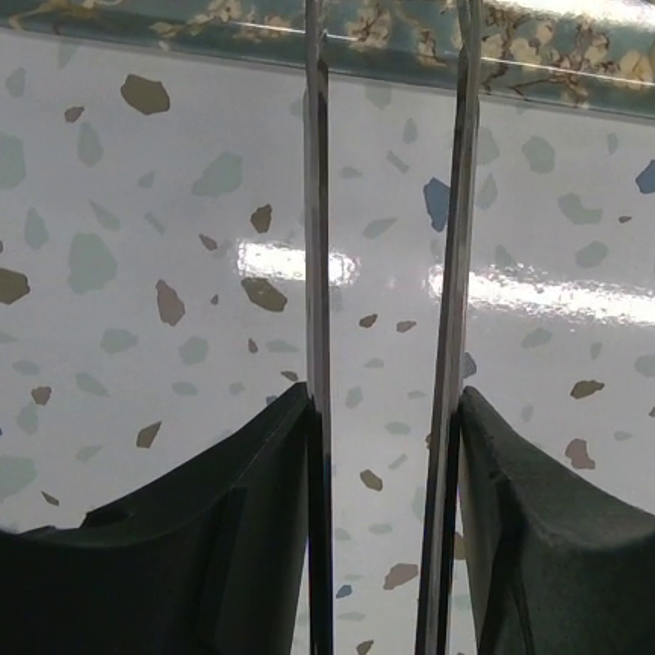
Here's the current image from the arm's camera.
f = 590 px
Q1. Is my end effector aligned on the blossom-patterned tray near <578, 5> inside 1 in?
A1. no

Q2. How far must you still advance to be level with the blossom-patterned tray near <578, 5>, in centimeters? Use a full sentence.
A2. The remaining forward travel before the fingers are even with the blossom-patterned tray near <578, 5> is 14.2 cm.

